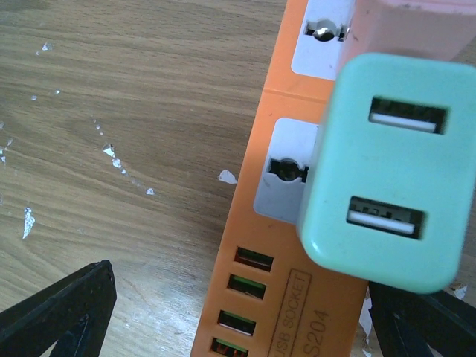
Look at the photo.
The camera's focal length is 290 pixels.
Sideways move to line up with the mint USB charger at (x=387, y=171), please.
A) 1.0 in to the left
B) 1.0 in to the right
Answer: B
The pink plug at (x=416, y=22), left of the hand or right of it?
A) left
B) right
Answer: B
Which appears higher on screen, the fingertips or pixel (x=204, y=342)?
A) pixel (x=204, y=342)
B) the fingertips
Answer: B
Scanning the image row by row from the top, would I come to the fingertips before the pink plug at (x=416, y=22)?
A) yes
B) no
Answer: B
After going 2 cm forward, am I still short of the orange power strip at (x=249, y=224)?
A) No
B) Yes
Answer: A
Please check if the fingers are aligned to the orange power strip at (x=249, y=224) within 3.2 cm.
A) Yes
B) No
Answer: A
